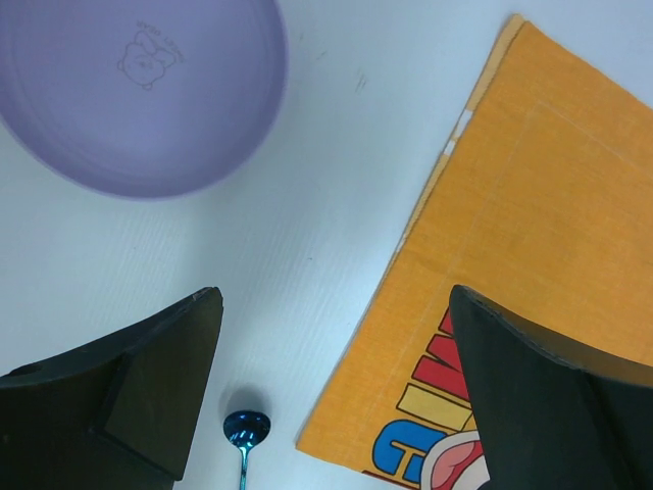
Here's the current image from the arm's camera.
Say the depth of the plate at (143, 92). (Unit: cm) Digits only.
28.9

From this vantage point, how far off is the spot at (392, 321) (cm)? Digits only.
34.8

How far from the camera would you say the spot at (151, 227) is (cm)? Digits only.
30.6

